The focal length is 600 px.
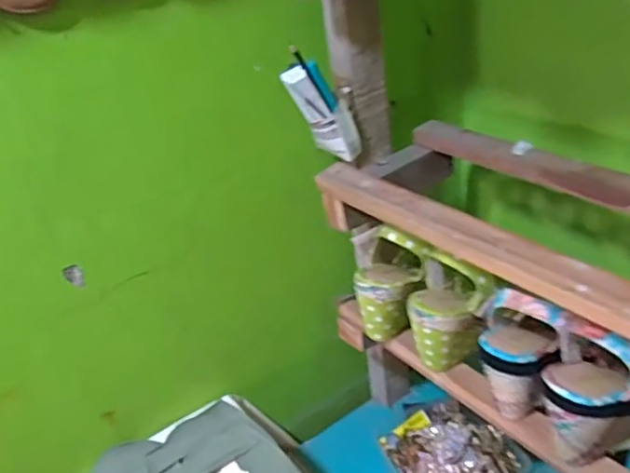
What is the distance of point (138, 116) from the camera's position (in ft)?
2.186

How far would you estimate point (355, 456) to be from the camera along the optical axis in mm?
893

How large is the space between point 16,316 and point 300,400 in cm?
46.3

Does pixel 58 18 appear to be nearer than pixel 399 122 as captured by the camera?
Yes

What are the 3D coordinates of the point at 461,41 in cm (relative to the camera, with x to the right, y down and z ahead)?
(21.2, -28.2, 86.9)

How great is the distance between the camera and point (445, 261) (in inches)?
25.65

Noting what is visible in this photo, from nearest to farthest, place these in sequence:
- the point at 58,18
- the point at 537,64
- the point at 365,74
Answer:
the point at 58,18 < the point at 365,74 < the point at 537,64

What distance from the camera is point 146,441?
2.564 ft

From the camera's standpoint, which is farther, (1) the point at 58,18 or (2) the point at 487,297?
(2) the point at 487,297

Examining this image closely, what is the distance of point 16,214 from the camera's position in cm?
61.6

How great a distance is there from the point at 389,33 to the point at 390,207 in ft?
0.985

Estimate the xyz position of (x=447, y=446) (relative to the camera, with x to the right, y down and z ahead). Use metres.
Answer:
(0.177, 0.279, 0.800)

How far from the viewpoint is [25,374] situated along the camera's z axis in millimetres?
664

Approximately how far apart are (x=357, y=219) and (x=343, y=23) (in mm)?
224

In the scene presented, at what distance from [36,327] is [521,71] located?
0.704m

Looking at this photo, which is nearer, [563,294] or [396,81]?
[563,294]

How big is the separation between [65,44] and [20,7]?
0.054m

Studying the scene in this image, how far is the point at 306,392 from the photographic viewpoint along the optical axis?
952mm

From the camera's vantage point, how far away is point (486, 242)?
54.8cm

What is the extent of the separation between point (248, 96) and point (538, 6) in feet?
1.281

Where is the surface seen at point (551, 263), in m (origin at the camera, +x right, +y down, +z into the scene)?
(0.198, 0.022, 0.504)

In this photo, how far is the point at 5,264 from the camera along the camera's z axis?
0.619 meters

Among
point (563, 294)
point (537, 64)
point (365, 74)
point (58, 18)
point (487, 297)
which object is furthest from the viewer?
point (537, 64)
